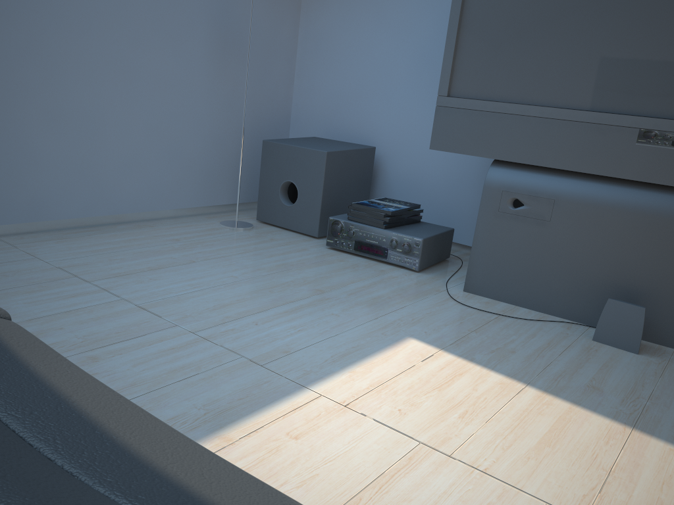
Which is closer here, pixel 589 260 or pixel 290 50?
pixel 589 260

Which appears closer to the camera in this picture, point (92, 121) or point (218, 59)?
point (92, 121)

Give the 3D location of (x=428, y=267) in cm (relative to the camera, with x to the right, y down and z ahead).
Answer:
(39, 6, 246)

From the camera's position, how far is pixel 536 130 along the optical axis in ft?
6.54

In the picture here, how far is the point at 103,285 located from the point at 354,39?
1866mm

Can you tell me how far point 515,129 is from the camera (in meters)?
2.03

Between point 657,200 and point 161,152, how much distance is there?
6.61 feet

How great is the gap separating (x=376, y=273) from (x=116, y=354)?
1.15 metres

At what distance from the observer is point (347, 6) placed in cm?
299

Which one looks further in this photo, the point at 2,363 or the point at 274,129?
the point at 274,129

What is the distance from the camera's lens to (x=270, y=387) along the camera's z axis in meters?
1.30

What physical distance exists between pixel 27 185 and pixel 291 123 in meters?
1.50

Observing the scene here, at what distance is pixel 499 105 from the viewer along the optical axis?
2.05 metres

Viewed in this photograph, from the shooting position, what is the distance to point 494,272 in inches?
83.0

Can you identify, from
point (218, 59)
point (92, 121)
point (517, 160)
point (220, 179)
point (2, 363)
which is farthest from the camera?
point (220, 179)

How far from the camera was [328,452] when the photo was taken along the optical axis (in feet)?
3.56

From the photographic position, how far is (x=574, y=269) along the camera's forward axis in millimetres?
1962

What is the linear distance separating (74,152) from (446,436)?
1.89 metres

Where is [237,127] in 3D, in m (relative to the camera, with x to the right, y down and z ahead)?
(-0.51, -0.65, 3.01)

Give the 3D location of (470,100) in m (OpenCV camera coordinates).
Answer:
(0.48, -0.55, 2.10)

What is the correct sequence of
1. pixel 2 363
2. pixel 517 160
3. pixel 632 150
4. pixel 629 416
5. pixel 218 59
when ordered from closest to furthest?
1. pixel 2 363
2. pixel 629 416
3. pixel 632 150
4. pixel 517 160
5. pixel 218 59

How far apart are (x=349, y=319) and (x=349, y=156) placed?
46.9 inches

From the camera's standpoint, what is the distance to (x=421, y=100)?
281 centimetres
